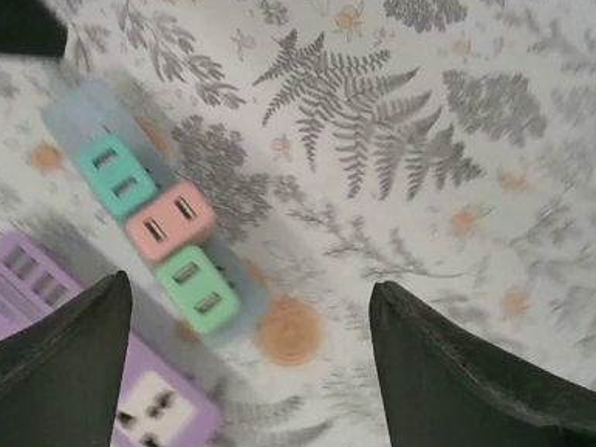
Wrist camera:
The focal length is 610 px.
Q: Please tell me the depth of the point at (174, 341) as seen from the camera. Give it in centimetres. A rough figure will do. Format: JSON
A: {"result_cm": 35}
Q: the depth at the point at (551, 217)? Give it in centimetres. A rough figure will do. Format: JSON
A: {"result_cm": 40}
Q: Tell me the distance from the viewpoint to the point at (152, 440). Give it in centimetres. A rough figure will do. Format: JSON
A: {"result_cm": 31}
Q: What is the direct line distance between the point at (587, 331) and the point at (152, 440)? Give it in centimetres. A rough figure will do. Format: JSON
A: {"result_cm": 27}
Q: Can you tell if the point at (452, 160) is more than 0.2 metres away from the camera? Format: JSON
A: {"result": true}
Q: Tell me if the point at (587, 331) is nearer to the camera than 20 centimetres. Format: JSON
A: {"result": false}
